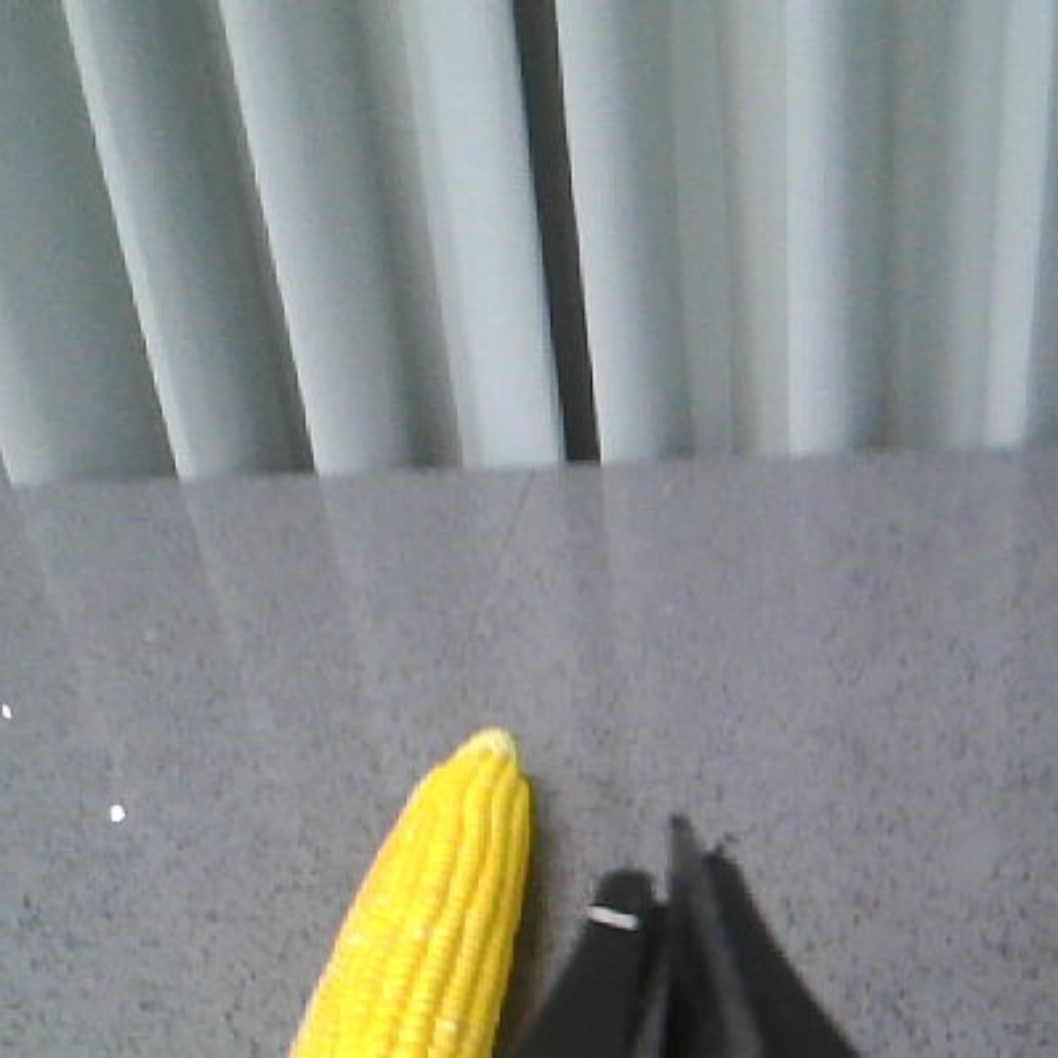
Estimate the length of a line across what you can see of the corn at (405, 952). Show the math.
True size: about 4.8 cm
Edge pixels: (343, 927), (503, 993)
Apparent size = sqrt((503 - 343)^2 + (993 - 927)^2) = 173 px
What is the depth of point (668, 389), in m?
0.782
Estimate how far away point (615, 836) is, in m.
0.466
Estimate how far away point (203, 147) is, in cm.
73.3
